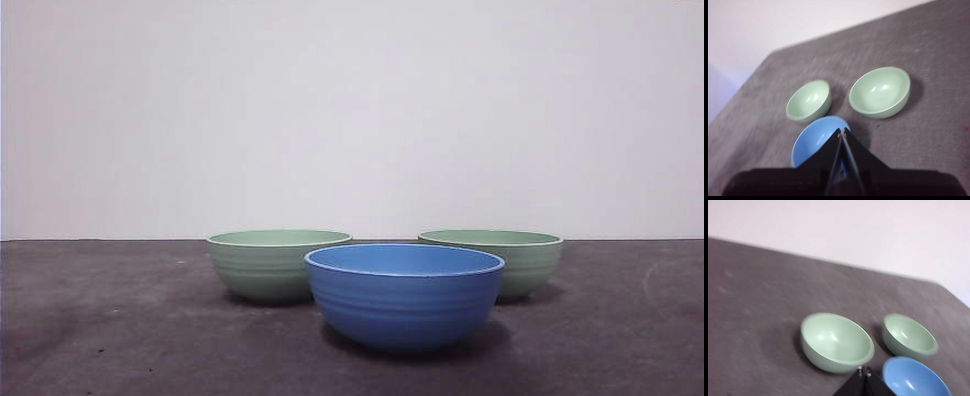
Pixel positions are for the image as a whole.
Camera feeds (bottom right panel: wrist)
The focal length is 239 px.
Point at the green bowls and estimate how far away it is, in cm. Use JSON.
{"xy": [837, 342], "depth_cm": 49.3}
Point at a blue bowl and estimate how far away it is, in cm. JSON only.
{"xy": [918, 387], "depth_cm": 48.1}
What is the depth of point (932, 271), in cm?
115.5
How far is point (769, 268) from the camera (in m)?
0.650
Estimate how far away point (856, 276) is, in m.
0.862
